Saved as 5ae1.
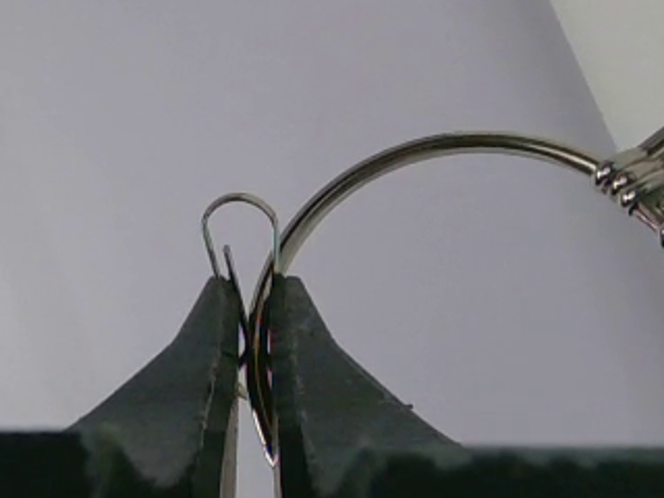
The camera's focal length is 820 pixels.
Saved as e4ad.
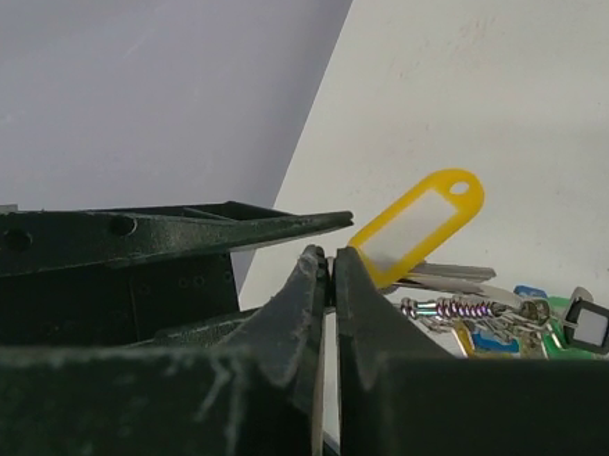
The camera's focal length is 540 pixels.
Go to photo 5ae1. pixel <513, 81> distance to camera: 71.4 centimeters
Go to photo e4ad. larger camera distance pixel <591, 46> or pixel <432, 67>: Pixel <432, 67>
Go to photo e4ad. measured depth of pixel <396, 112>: 64.1 centimeters
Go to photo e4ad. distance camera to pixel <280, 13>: 80.1 centimeters
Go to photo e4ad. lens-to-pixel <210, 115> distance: 77.9 centimeters
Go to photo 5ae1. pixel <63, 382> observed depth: 76.2 centimeters
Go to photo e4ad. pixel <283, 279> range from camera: 72.4 centimeters
